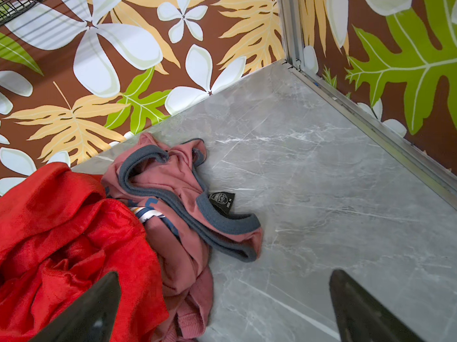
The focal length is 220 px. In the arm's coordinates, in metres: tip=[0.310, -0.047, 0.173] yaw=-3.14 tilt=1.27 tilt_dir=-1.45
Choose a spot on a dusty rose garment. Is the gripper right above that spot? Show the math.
Dusty rose garment: pixel (150, 177)
Going straight down, the gripper lands at: (284, 339)
Offset right in the image ≈ -0.143 m
Offset up in the image ≈ 0.173 m
Image right, in the arm's axes = (cos(yaw), sin(yaw)) = (cos(-3.14), sin(-3.14)) = (-1.000, -0.002)
Image up, in the arm's axes = (-sin(yaw), cos(yaw)) = (0.002, -1.000)
Move = offset right × image right + offset up × image up = -0.143 × (-1.000, -0.002) + 0.173 × (0.002, -1.000) = (0.143, -0.173) m
Target = tip + move = (0.310, -0.047) + (0.143, -0.173) = (0.453, -0.220) m
Length of the move = √(0.143² + (-0.173)²) = 0.224 m
Lined up (within 0.02 m)? 0.224 ≥ 0.02, so no
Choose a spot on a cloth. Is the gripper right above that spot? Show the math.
Cloth: pixel (4, 268)
Going straight down, the gripper lands at: (284, 339)
Offset right in the image ≈ -0.212 m
Offset up in the image ≈ 0.042 m
Image right, in the arm's axes = (cos(yaw), sin(yaw)) = (cos(-3.14), sin(-3.14)) = (-1.000, -0.002)
Image up, in the arm's axes = (-sin(yaw), cos(yaw)) = (0.002, -1.000)
Move = offset right × image right + offset up × image up = -0.212 × (-1.000, -0.002) + 0.042 × (0.002, -1.000) = (0.212, -0.042) m
Target = tip + move = (0.310, -0.047) + (0.212, -0.042) = (0.522, -0.089) m
Length of the move = √(0.212² + (-0.042)²) = 0.216 m
Lined up (within 0.02 m)? 0.216 ≥ 0.02, so no
